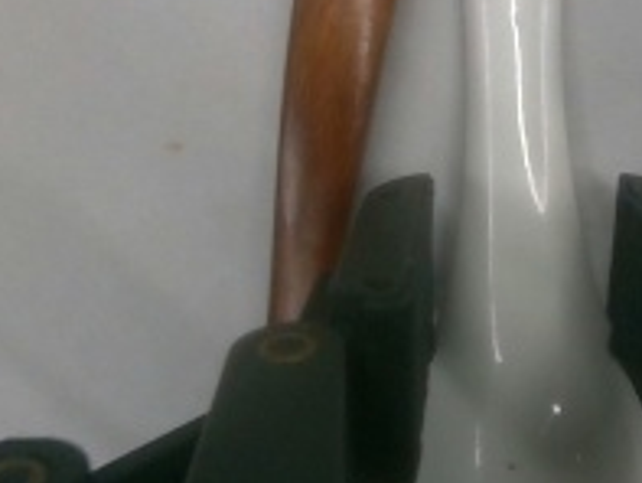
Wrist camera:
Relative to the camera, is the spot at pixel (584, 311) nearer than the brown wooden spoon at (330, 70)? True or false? true
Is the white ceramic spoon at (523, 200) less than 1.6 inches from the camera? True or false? false
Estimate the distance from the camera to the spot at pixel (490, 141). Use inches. 4.1 inches
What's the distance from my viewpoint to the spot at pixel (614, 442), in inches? 3.3 inches
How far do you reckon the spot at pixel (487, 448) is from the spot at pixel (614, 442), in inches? 0.6 inches
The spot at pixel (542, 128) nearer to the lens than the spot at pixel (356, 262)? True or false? false
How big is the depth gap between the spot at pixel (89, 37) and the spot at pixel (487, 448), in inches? 1.5 inches
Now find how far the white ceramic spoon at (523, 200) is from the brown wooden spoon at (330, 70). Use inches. 1.4 inches
